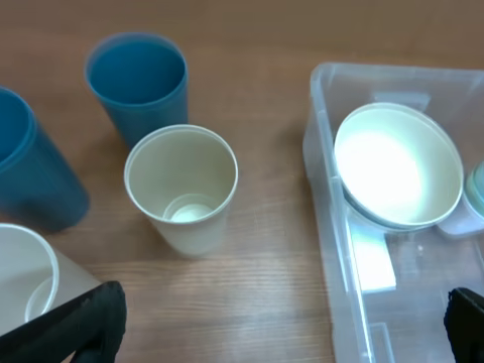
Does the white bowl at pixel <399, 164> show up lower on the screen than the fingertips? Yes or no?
No.
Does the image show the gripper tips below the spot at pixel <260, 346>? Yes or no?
No.
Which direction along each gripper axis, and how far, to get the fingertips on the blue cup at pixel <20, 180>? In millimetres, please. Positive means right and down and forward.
-220, 44, 170
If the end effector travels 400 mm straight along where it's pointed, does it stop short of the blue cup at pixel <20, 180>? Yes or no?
No.
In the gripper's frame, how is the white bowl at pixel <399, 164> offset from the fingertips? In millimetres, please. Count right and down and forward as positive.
159, 110, 358
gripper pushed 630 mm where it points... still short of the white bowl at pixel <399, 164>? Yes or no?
No.
